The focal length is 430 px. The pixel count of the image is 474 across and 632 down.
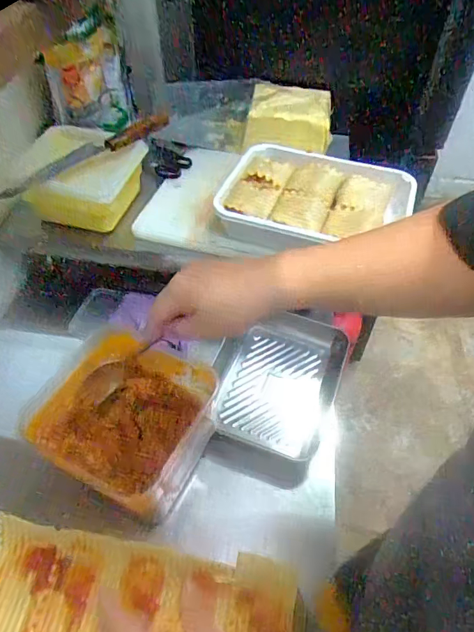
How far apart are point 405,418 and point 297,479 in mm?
907

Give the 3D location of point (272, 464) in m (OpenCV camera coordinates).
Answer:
(0.050, 0.211, 0.606)

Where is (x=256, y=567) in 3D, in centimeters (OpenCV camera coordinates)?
(2.3, 30.0, 50.4)

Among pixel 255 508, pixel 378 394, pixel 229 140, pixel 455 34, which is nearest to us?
pixel 455 34

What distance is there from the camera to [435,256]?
38.9cm

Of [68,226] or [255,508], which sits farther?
[68,226]

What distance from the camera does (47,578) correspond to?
0.500m

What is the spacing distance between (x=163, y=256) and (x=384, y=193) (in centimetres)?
37.1

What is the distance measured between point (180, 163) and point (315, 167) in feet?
0.829

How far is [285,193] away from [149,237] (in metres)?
0.227

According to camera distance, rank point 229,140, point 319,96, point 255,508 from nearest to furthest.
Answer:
1. point 255,508
2. point 319,96
3. point 229,140

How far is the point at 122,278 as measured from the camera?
73.4 cm

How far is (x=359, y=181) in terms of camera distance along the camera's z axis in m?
0.702

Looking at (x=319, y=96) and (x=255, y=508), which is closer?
(x=255, y=508)

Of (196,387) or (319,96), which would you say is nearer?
(196,387)

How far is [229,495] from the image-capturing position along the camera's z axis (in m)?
0.574

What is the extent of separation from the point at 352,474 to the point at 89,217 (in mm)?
1065

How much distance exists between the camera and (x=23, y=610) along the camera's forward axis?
481mm

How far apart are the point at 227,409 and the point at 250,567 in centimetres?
22.1

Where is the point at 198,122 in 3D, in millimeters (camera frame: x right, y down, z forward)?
(-79, -394, 899)

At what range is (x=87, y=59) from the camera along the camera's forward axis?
2.475ft

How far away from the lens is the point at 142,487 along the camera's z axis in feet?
1.651

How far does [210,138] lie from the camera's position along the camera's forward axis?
925mm
